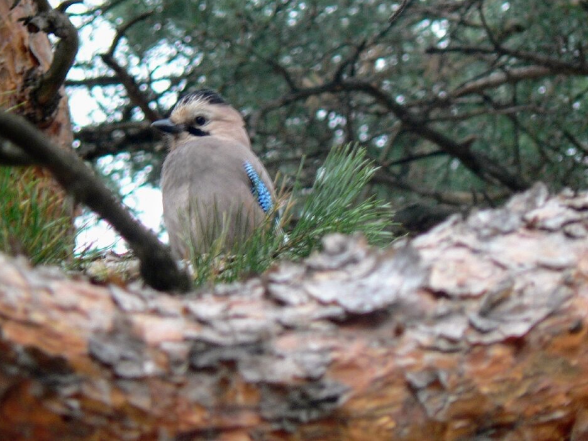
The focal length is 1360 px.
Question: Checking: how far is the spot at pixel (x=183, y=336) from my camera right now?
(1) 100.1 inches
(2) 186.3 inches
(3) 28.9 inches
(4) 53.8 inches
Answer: (3) 28.9 inches

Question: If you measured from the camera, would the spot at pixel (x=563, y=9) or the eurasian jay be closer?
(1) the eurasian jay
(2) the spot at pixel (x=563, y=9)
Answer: (1) the eurasian jay

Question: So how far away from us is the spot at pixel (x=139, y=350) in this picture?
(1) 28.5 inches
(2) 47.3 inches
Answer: (1) 28.5 inches

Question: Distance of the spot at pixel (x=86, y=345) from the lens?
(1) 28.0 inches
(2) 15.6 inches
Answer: (1) 28.0 inches

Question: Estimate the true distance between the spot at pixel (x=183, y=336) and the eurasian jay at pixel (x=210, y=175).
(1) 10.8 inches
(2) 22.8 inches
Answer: (2) 22.8 inches

